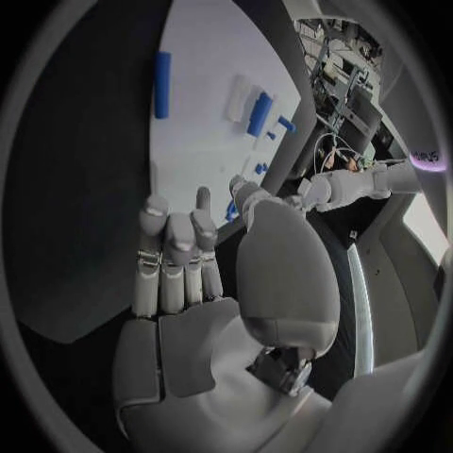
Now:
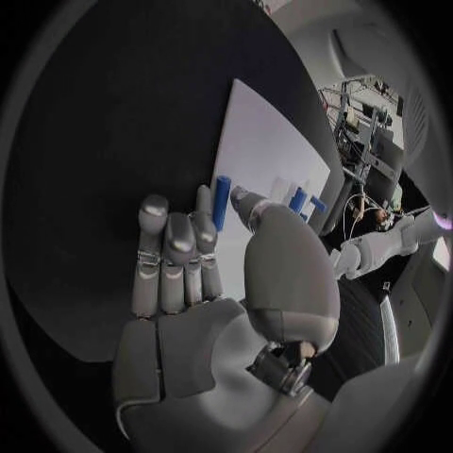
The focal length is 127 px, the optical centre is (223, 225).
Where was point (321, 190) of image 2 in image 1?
[292, 114]
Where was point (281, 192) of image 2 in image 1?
[242, 95]
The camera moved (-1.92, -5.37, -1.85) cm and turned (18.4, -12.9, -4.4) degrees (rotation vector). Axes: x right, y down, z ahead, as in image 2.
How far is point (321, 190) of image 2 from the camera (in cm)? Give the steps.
In image 1: (292, 114)
Lens distortion: too large to triangulate
Estimated depth ≈ 31.9 cm
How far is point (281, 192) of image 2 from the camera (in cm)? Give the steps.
In image 1: (242, 95)
Lens distortion: too large to triangulate
Estimated depth ≈ 18.9 cm
